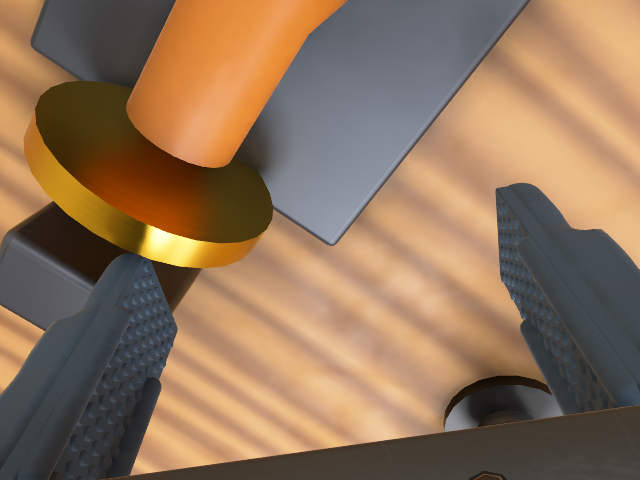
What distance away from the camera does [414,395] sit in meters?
0.249

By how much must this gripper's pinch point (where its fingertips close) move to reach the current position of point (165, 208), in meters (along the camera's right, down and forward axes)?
(-0.043, -0.015, -0.005)

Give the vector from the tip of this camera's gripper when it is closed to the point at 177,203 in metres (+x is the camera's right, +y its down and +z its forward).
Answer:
(-0.042, -0.017, 0.000)

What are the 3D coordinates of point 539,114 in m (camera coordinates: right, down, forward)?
(0.075, -0.043, 0.187)

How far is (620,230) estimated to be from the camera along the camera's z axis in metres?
0.201

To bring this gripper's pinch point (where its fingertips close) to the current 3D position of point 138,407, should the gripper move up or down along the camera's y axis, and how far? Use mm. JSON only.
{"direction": "down", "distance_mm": 33}

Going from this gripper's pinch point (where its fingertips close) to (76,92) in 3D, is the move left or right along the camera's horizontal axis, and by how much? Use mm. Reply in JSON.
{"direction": "left", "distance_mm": 76}

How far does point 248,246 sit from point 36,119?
0.218 ft

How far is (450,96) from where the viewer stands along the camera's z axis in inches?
6.98

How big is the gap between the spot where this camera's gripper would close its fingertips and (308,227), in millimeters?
53

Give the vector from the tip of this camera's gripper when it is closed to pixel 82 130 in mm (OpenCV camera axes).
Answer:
(-68, -37, 0)

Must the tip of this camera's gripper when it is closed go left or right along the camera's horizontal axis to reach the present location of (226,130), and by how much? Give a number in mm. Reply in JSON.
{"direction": "left", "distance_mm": 27}

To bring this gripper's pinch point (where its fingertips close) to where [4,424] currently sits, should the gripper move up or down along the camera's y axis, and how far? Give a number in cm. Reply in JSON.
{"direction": "down", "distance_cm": 2.6}

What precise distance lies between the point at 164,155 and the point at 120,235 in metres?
0.038

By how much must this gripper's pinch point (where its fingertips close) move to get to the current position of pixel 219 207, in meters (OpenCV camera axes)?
(-0.032, -0.016, 0.012)

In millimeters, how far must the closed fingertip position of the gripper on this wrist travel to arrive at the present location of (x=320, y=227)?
52

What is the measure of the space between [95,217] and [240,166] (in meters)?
0.065

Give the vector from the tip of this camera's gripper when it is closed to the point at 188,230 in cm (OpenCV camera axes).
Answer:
(-3.7, -0.9, -0.6)

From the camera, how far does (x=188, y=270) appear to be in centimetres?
20.0

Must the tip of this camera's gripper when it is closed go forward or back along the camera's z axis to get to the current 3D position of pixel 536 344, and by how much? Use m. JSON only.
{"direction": "back", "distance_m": 0.032}
